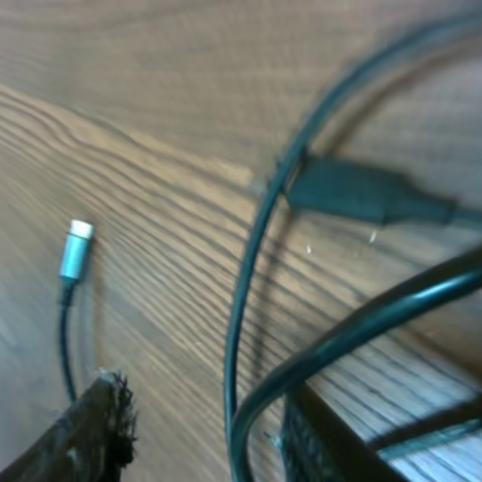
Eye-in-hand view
depth check: moving the black plug located at (363, 197) to the silver-tipped plug located at (76, 251), does it go closer to the camera or farther from it?
[A] farther
[B] closer
Answer: A
Pick left or right: which side of the hand is the black plug located at (363, 197) on in the photo?
[A] left
[B] right
Answer: B
right or left: where does the black plug located at (363, 197) have to go to get to the silver-tipped plug located at (76, 251)?
[A] right
[B] left
Answer: B
